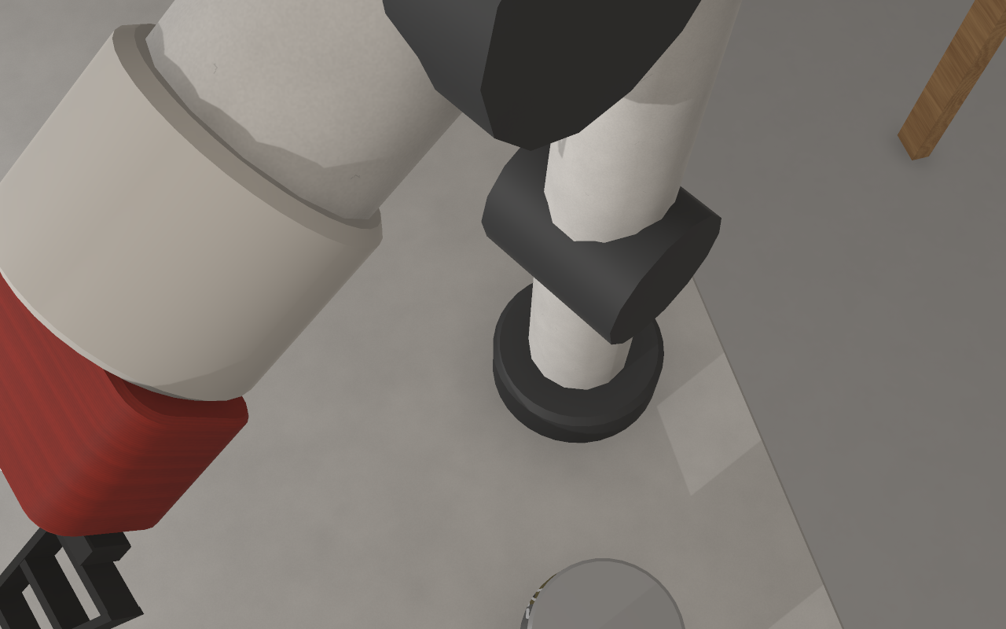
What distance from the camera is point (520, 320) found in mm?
609

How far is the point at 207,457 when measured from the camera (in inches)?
9.11

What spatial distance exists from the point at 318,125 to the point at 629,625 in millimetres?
328

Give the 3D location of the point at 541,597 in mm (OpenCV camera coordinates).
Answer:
(18, 129, 460)

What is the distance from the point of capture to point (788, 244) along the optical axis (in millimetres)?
1779

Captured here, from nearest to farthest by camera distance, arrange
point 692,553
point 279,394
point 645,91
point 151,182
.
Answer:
point 151,182, point 645,91, point 692,553, point 279,394

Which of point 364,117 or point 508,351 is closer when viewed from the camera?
point 364,117

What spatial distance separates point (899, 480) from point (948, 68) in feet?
2.30

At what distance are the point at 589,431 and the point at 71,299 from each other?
419 millimetres

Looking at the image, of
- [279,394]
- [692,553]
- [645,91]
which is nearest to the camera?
[645,91]

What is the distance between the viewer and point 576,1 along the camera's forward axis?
18.4 centimetres

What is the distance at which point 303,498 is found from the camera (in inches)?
23.26

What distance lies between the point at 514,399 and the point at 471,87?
419 millimetres

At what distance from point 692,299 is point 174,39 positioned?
1.638ft

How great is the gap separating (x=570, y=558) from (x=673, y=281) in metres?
0.19

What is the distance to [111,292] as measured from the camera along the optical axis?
19.8 cm

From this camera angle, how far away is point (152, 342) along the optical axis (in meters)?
0.20

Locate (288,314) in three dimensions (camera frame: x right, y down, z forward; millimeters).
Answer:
(-46, 0, 216)

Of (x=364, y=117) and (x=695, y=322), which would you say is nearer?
(x=364, y=117)

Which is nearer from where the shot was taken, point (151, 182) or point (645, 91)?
point (151, 182)

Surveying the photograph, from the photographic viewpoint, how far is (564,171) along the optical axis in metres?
0.42

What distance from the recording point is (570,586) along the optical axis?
0.46 metres

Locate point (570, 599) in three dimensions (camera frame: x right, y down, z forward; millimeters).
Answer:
(31, 130, 459)
